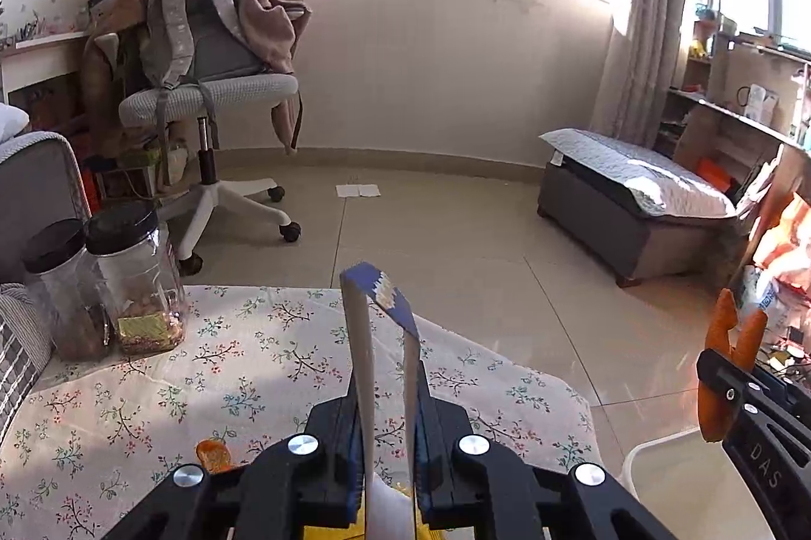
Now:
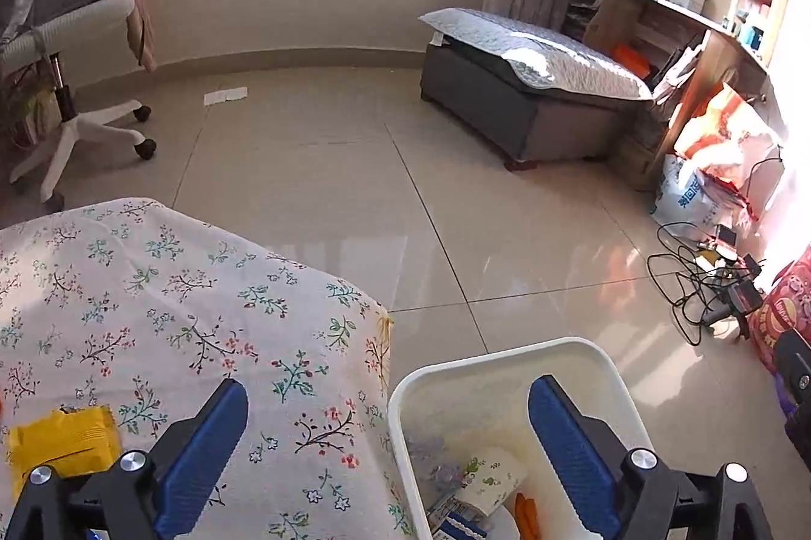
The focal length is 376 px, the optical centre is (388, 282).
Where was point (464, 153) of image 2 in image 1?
[583, 271]
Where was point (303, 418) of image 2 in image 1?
hidden
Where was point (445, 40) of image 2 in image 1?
[564, 160]
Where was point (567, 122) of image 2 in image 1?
[670, 242]
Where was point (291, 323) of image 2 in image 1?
[556, 416]
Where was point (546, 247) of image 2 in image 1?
[656, 357]
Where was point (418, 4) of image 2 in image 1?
[532, 118]
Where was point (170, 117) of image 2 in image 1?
[305, 203]
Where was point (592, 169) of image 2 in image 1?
[684, 283]
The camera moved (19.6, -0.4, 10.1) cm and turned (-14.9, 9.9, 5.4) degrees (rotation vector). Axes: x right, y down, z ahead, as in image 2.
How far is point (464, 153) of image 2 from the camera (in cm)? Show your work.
Same point in image 1: (583, 271)
Lens distortion: too large to triangulate
Depth ≈ 104.0 cm
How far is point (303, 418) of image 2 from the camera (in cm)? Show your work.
Same point in image 1: hidden, so can't triangulate
Depth ≈ 23.6 cm
